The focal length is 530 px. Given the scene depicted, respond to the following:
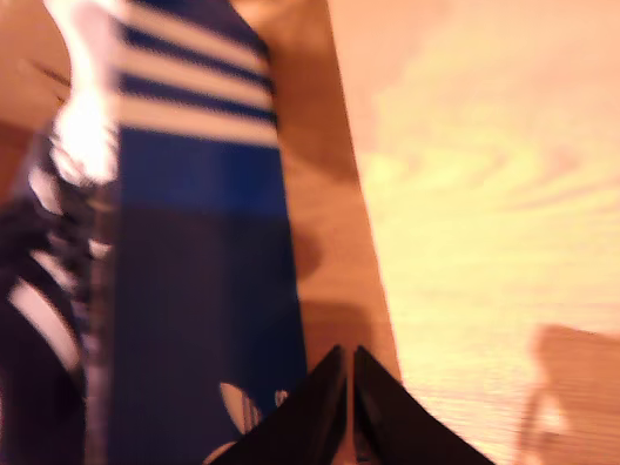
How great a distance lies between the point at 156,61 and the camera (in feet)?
0.699

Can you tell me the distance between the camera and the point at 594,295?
0.622ft

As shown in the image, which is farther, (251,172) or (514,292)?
(251,172)

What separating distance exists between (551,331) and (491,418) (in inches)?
1.54

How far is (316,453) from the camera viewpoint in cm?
8.3

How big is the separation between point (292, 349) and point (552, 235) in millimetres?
120

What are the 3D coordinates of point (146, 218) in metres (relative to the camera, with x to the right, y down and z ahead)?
(-0.055, -0.004, 0.183)

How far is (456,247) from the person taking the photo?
22.4 cm

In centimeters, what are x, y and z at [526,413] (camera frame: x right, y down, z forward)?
(7.8, 6.6, 18.8)

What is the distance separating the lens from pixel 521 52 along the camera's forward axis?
242mm

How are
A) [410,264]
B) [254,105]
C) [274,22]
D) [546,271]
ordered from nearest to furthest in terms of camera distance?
[546,271], [410,264], [254,105], [274,22]

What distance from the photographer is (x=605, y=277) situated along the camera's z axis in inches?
7.48

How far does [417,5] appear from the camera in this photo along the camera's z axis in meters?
0.285

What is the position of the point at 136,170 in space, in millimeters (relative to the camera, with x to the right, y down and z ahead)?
(-58, -21, 186)

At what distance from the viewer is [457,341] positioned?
21.0 centimetres

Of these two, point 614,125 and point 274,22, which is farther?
point 274,22

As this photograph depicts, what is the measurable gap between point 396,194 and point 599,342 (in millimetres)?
107

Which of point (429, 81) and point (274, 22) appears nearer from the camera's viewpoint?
point (429, 81)

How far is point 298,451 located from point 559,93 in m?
0.202

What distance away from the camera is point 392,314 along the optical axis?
22.9cm

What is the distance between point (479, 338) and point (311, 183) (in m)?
0.119

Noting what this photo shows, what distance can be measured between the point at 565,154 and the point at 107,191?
17.3 centimetres

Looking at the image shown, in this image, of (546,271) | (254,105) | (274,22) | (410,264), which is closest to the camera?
(546,271)
